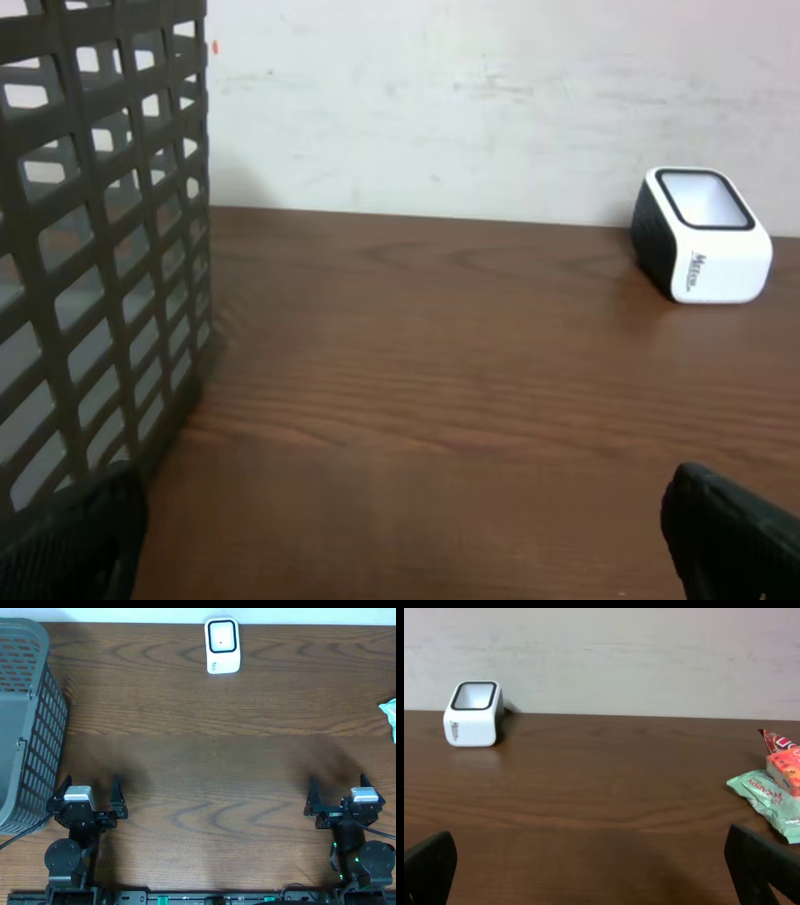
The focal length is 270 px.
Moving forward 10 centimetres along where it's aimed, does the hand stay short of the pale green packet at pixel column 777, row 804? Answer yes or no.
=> yes
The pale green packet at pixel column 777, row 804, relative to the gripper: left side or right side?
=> right
